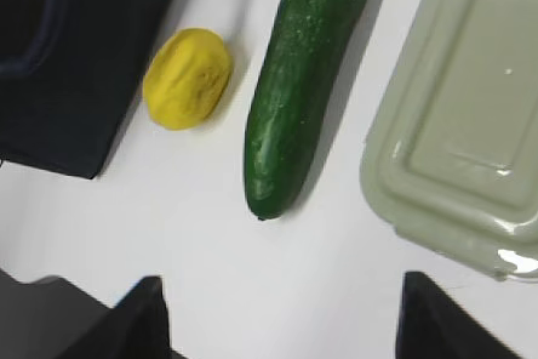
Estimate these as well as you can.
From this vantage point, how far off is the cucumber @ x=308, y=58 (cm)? 32.5
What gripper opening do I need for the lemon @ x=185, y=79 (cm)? 5.0
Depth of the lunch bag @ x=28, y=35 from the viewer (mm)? 336
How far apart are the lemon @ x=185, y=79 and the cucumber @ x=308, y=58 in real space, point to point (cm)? 9.0
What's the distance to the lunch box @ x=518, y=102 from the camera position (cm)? 22.9
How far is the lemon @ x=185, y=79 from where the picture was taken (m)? 0.374
